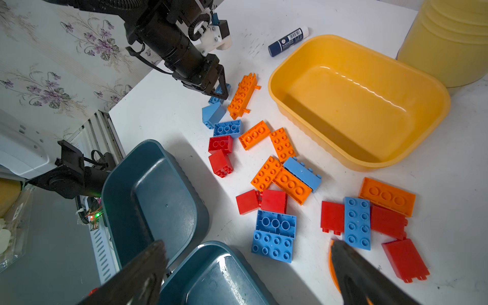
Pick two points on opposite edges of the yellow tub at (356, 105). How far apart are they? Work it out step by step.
Physical size ~ 24.7 cm
Opposite edges: (299, 46), (418, 145)
Size in pixels = sqrt((418 - 299)**2 + (145 - 46)**2) = 155 px
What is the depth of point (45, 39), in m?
0.456
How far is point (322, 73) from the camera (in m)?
0.367
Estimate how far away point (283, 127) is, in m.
0.358
